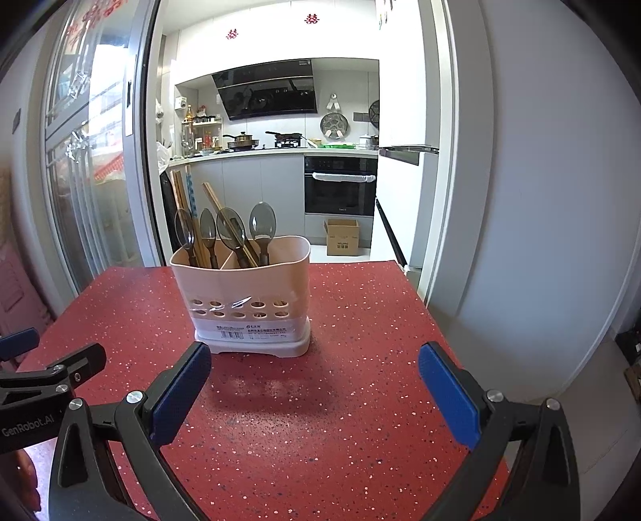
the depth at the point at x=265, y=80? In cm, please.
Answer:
165.9 cm
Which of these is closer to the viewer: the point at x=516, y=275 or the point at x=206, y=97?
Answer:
the point at x=516, y=275
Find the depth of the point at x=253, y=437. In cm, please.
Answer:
20.0 cm
